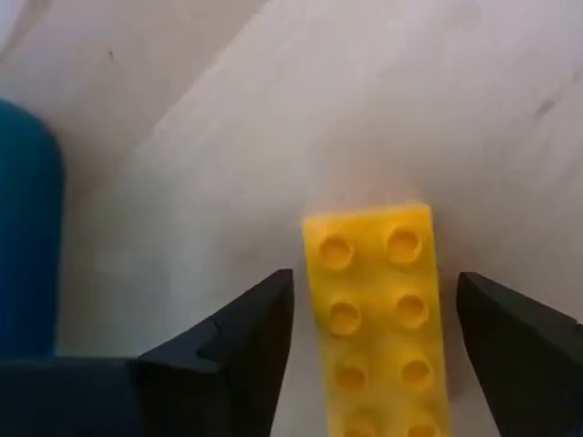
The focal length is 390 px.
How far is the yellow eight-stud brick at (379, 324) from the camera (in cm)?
9.2
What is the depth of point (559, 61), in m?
0.106
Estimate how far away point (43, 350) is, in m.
0.123
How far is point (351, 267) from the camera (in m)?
0.094
